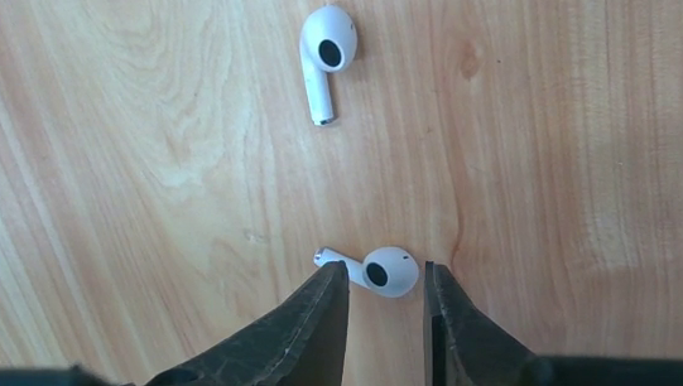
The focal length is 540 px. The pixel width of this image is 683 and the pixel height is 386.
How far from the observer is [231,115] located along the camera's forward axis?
0.539ft

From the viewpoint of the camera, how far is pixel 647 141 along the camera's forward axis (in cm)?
14.1

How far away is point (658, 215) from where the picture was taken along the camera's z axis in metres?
0.145

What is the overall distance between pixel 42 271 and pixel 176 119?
76mm

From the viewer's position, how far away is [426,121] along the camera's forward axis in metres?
0.152

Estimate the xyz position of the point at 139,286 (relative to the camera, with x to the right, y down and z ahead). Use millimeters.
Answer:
(-67, 32, 188)

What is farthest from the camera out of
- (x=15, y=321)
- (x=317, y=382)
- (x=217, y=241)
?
(x=15, y=321)

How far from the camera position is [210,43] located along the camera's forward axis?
0.524 ft

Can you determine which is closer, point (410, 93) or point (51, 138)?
point (410, 93)

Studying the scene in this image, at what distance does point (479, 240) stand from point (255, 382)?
102 millimetres

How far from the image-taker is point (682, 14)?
13.0cm

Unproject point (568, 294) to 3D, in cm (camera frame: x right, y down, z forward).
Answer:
(6.9, 3.1, 15.7)

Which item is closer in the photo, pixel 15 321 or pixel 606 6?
pixel 606 6

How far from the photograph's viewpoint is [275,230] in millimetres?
172

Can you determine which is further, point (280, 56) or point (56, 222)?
point (56, 222)

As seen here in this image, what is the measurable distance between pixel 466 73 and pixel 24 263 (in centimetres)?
16.0

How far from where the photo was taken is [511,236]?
15.6cm

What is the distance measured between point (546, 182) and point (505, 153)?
0.047ft

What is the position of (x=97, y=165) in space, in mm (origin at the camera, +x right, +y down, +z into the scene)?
(-75, -8, 178)

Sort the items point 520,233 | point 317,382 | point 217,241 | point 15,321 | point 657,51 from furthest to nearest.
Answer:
1. point 15,321
2. point 217,241
3. point 520,233
4. point 657,51
5. point 317,382

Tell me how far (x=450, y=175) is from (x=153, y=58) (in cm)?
9.2

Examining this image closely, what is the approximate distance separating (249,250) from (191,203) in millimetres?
23

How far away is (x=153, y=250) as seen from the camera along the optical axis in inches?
7.20
